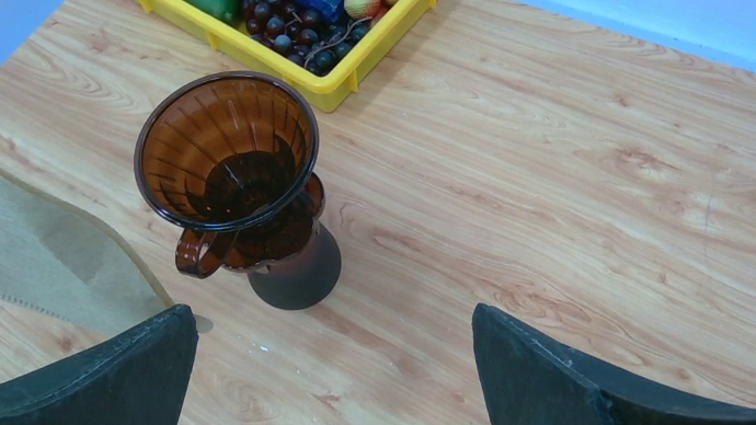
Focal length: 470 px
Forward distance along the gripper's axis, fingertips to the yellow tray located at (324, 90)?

0.342 m more.

